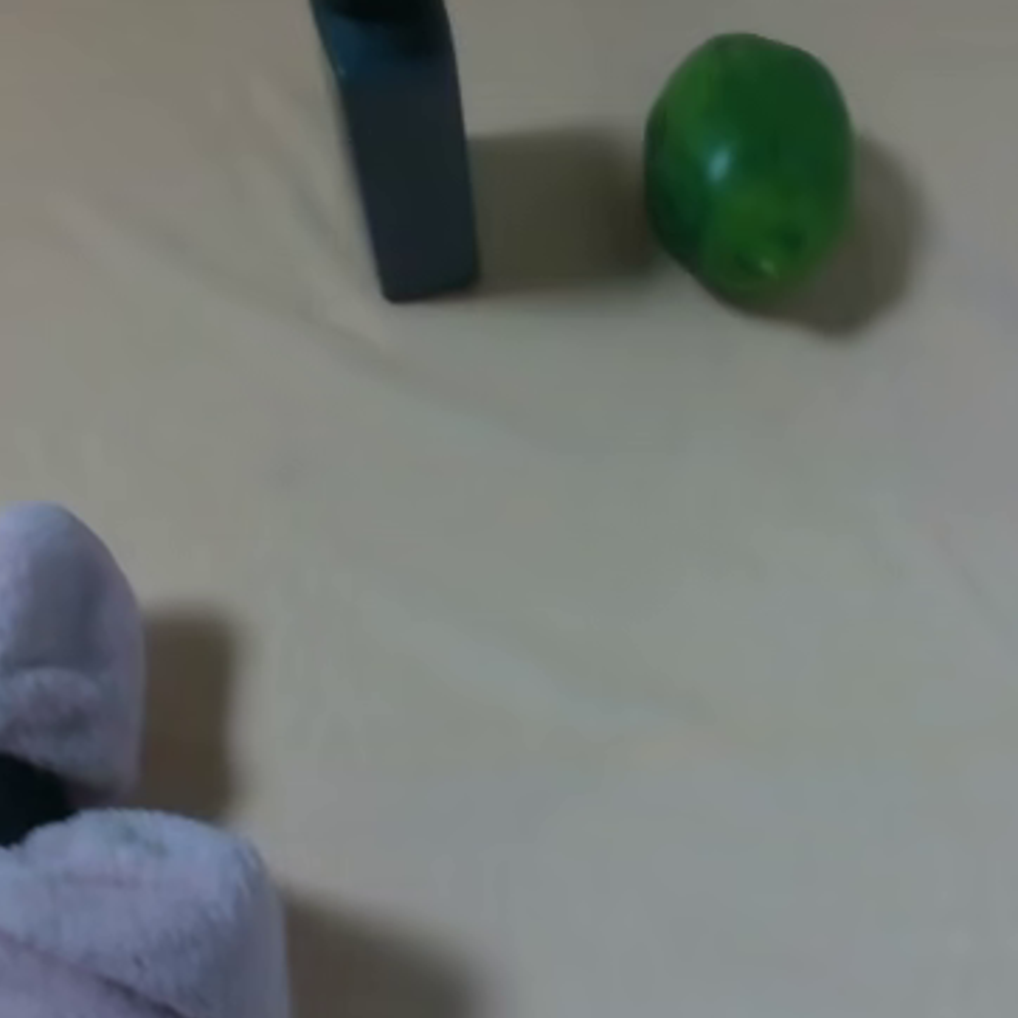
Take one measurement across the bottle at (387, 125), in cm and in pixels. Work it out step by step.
True size ≈ 3.4 cm
Edges: (343, 136), (460, 109)
Size in the image = √((460 − 343)² + (136 − 109)²) = 120 px
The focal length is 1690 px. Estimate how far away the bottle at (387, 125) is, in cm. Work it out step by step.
Depth = focal length × true size / size in the image = 1690 × 3.4 / 120 = 47.9 cm
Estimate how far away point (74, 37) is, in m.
0.592
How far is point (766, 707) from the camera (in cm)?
47.6
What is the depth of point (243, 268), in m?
0.548
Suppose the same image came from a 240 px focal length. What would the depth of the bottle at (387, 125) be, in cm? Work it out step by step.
Depth = focal length × true size / size in the image = 240 × 3.4 / 120 = 6.8 cm
